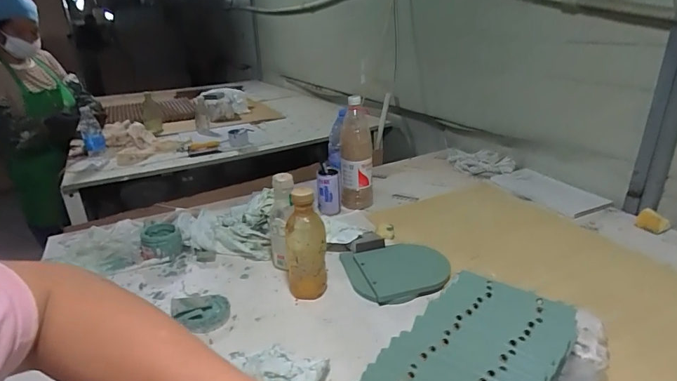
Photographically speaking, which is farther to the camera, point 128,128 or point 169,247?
point 128,128

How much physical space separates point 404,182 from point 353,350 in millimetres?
767

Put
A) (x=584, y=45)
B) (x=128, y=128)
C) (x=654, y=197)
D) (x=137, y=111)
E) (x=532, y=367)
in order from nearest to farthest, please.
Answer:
(x=532, y=367), (x=654, y=197), (x=584, y=45), (x=128, y=128), (x=137, y=111)

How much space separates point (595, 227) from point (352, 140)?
2.193ft

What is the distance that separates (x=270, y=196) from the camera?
0.947 metres

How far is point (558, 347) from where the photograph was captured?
1.534 ft

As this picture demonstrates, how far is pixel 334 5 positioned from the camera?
2.482 meters

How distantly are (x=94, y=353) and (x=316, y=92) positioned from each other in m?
2.580

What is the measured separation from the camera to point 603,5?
0.988 metres

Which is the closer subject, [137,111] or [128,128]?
[128,128]

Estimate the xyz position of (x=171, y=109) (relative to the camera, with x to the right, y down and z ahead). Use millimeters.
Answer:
(-1029, -501, 2447)

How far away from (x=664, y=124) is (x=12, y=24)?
2.302 m

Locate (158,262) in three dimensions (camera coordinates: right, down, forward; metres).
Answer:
(-0.395, 0.159, 0.873)

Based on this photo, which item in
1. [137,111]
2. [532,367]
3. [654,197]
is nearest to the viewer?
[532,367]

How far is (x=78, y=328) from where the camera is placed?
0.922ft

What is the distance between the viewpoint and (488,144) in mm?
1517

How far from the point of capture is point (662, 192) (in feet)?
3.355

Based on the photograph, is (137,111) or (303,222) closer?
(303,222)

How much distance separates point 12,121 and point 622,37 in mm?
2079

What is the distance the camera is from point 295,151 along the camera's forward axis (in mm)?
1782

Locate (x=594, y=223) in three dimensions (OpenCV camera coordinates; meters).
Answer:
(0.657, 0.085, 1.048)

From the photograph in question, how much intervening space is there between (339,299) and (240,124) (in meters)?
1.564

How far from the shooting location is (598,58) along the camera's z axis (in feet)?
3.638
